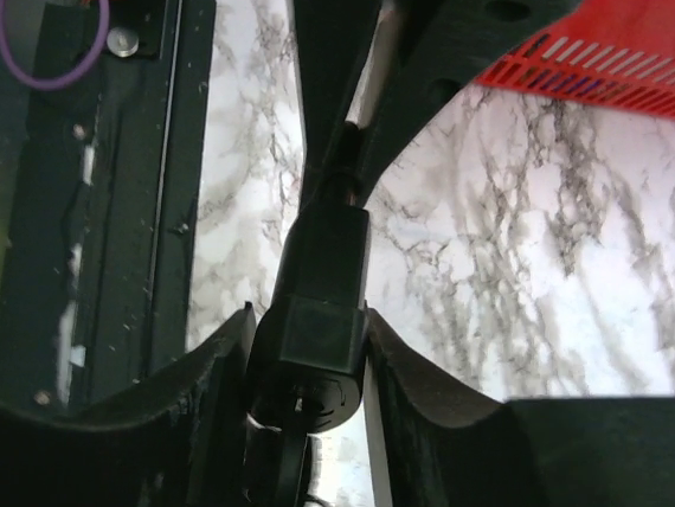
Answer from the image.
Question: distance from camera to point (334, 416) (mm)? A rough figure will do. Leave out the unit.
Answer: 110

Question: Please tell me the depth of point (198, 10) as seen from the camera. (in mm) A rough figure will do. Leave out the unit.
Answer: 482

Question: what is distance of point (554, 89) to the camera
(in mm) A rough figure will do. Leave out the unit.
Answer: 501

